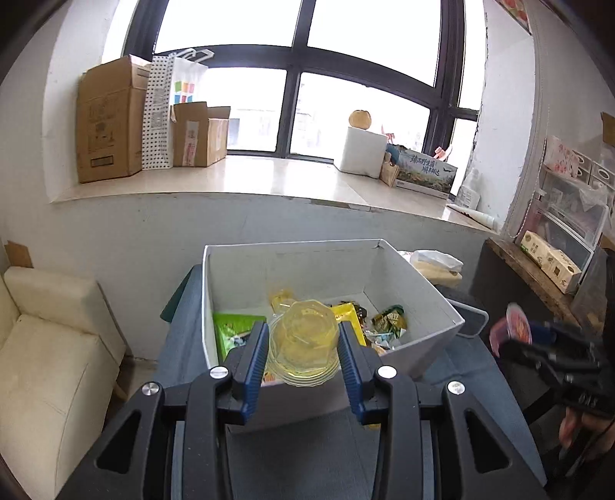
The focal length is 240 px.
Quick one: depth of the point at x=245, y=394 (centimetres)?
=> About 7.1 centimetres
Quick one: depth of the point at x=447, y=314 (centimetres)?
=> About 26.2 centimetres
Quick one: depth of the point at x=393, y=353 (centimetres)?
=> About 19.3 centimetres
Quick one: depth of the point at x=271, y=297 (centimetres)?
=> About 37.2 centimetres
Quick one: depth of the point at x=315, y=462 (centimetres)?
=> About 19.1 centimetres
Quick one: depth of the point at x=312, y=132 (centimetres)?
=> About 90.9 centimetres
